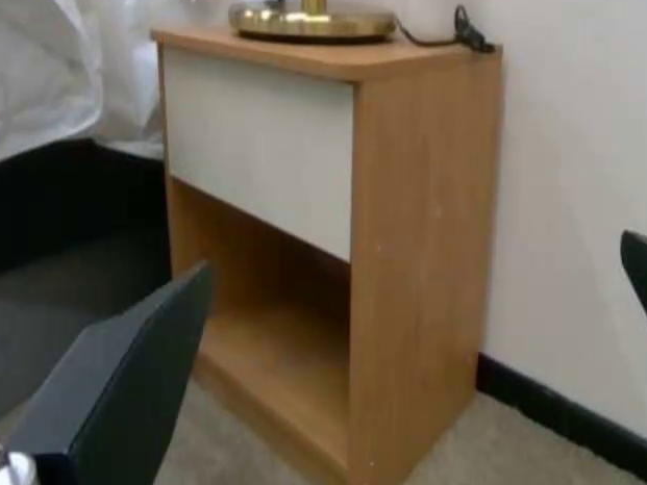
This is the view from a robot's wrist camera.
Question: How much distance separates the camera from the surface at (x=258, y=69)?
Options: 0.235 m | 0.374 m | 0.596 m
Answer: 0.596 m

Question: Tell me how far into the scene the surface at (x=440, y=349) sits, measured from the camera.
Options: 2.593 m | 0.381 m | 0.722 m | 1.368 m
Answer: 0.722 m

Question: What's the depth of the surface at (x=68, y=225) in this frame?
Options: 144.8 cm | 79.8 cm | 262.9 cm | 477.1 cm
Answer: 79.8 cm

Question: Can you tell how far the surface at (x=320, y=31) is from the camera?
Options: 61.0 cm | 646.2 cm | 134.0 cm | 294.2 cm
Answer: 61.0 cm

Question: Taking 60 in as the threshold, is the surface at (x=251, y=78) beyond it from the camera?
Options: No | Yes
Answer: No

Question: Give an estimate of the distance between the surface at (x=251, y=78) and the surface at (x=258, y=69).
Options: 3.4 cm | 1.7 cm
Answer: 1.7 cm

